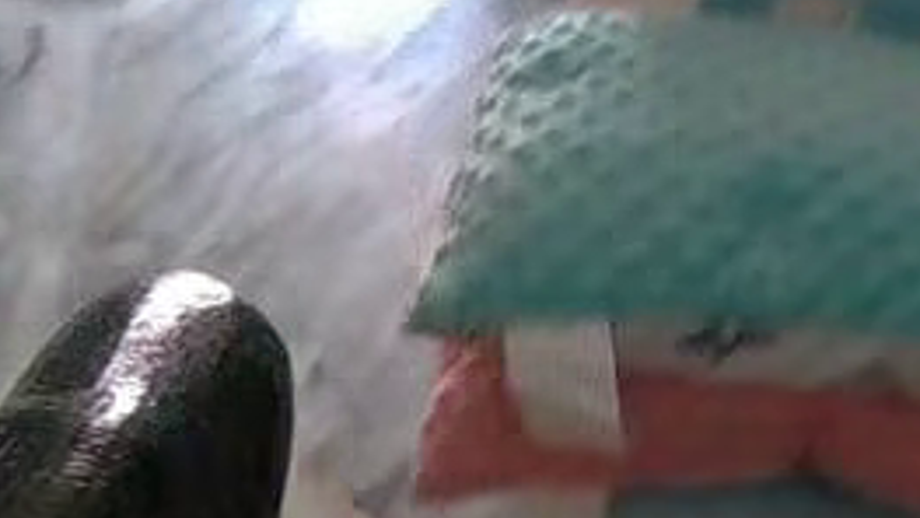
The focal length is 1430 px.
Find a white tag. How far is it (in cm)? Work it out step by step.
Position in the image: (557, 362)
Edge pixels: (559, 328), (565, 446)
Size in pixels = sqrt((565 - 559)**2 + (446 - 328)**2) = 118 px
True size ~ 5.8 cm
Distance = focal length * true size / size in pixels = 1430 * 5.8 / 118 = 70.3 cm
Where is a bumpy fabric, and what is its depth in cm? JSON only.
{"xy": [690, 169], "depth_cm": 68.3}
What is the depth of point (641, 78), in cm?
72.8
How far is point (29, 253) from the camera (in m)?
1.256
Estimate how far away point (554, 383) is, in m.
0.660
